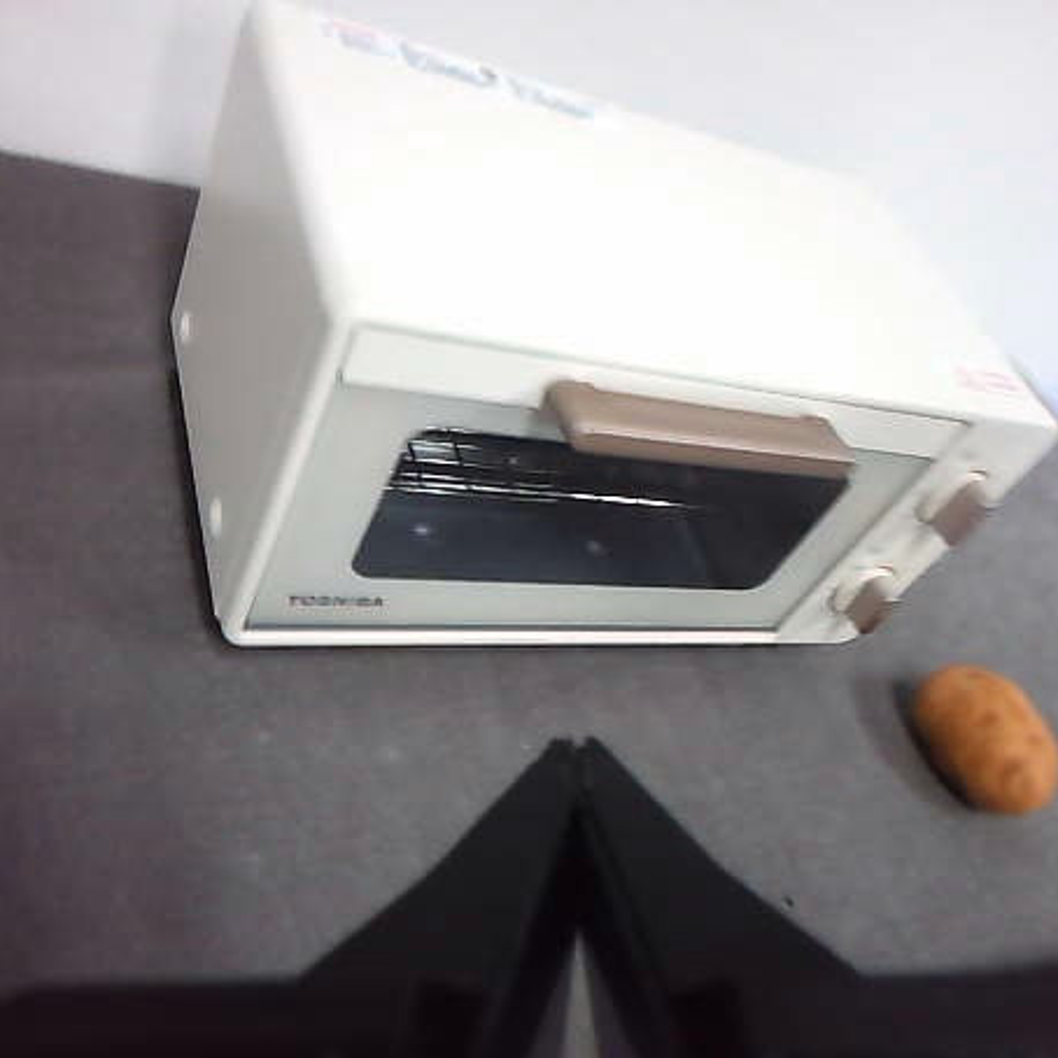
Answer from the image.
Quick one: is the potato seen at (989, 737) under 4.8 centimeters wide?
Answer: No
Of the two, the oven seen at (581, 397) and the potato seen at (989, 737), which is closest to the camera?
Answer: oven
